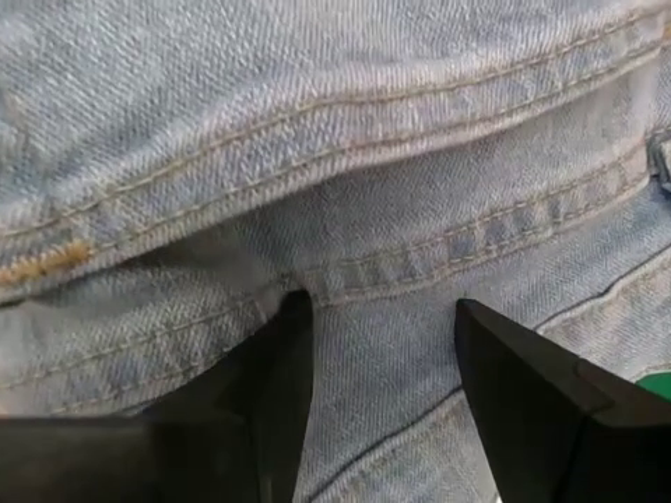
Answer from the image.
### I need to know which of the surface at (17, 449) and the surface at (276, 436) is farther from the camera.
The surface at (276, 436) is deeper.

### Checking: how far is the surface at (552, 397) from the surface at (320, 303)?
It's about 5.4cm.

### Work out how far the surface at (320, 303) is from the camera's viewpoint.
It's roughly 10.6cm from the lens.

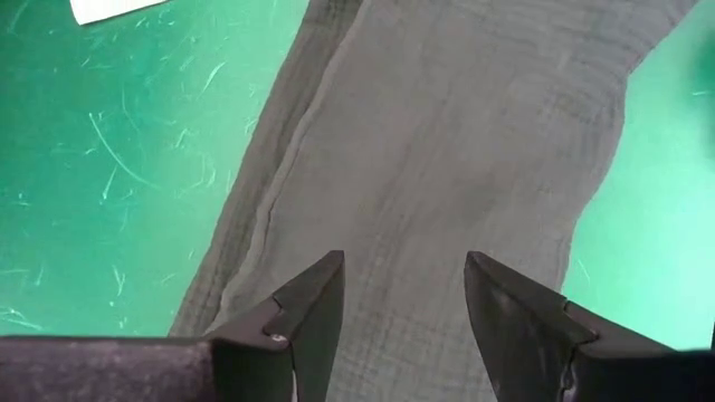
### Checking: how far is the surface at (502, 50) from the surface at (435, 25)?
It's about 4.0cm.

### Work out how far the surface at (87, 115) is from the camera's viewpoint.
It's roughly 22.3cm from the lens.

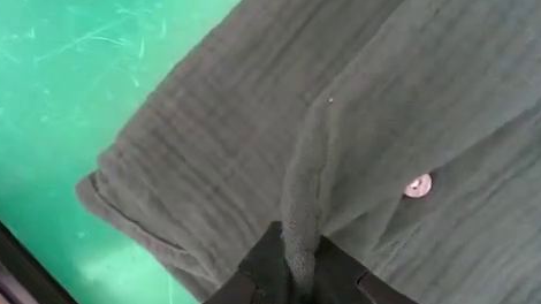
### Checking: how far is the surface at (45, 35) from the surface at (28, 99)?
It's about 3.5cm.

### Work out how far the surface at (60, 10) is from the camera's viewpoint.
It's roughly 18.5cm from the lens.

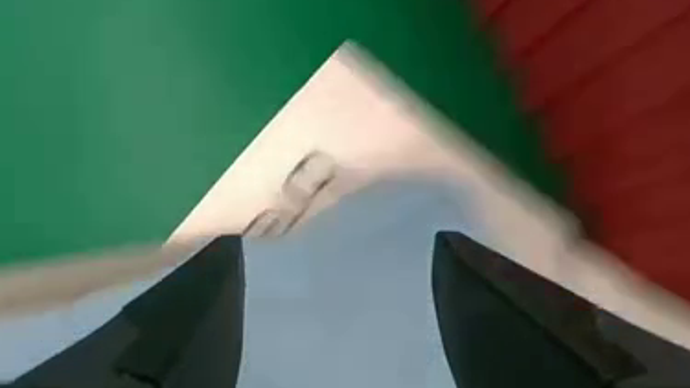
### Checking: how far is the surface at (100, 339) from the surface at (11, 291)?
It's about 22.5cm.

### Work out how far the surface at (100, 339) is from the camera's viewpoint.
It's roughly 6.6cm from the lens.

